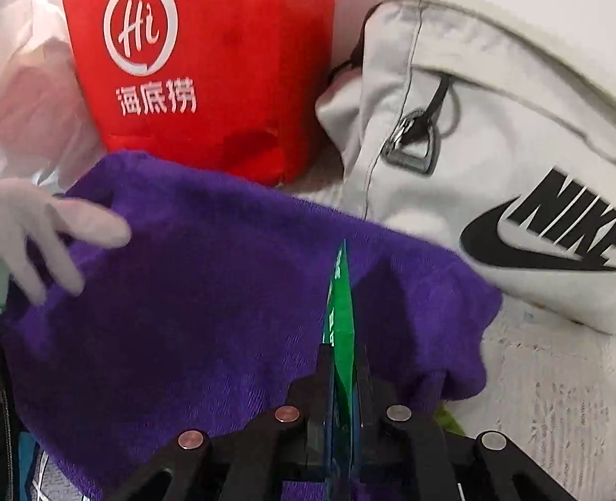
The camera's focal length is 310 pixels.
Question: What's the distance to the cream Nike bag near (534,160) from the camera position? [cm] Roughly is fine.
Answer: approx. 13 centimeters

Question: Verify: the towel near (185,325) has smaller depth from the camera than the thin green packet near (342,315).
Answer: no

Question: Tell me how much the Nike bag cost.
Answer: Can't tell from the photo.

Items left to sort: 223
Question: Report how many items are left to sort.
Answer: 223 items

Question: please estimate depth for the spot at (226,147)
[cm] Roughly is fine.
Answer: approx. 22 centimeters

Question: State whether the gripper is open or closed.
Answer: Closed, or nearly so, on a thin green item.

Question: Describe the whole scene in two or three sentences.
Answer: A purple cloth is spread over a light surface, with a red bag bearing white Chinese characters and a pale Nike bag behind it. Dark gripper jaws reach up from the bottom edge, with a thin green item at their tips. A white-gloved hand comes in from the left, over the cloth.

